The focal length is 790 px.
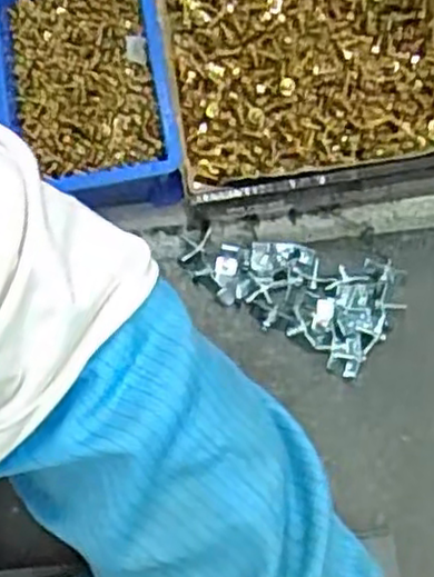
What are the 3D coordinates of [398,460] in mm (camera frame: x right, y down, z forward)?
(99, 93, 429)

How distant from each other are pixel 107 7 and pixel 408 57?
18.0 cm

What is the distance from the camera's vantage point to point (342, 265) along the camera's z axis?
0.453 metres

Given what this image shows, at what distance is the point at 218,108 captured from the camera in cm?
46.2

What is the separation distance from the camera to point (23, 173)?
25.8 centimetres

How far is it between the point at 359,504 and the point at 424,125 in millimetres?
217

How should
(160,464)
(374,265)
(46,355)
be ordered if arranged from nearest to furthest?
1. (46,355)
2. (160,464)
3. (374,265)

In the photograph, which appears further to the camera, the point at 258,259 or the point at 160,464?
the point at 258,259

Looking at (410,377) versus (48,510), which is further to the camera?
(410,377)

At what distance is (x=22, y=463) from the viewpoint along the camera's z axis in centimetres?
28.8

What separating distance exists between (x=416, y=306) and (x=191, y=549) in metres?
0.215

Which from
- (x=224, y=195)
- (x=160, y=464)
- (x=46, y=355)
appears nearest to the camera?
(x=46, y=355)

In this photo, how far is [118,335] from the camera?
11.33 inches

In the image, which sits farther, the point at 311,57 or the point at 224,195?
the point at 311,57

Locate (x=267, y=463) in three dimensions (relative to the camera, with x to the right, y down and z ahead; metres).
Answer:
(0.020, 0.069, 0.311)

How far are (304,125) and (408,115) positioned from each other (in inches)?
2.40

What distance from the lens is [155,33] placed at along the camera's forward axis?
1.448ft

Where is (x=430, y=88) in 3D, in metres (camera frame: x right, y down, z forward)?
(0.124, -0.117, 0.457)

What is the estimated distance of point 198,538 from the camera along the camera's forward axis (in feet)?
0.988

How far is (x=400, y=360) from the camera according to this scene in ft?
1.451

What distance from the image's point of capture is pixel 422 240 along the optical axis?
1.516 feet

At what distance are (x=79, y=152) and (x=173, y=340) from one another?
17.7 cm

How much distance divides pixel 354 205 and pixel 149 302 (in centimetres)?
20.0
